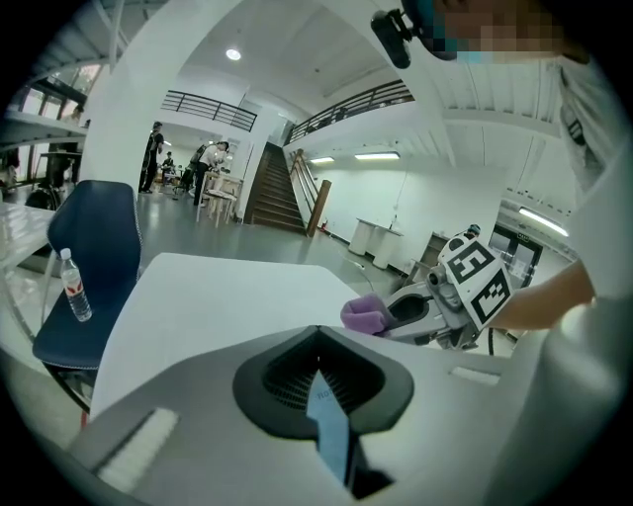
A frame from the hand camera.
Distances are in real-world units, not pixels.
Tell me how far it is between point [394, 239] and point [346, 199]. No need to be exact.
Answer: Estimated: 182 cm.
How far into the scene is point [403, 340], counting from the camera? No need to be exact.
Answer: Approximately 15 cm.
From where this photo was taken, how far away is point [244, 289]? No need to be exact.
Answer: Point [244, 289] sits about 34 cm away.
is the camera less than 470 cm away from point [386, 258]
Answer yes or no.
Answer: Yes
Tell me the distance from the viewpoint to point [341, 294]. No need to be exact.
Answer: Its depth is about 48 cm.
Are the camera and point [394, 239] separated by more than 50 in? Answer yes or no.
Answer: Yes
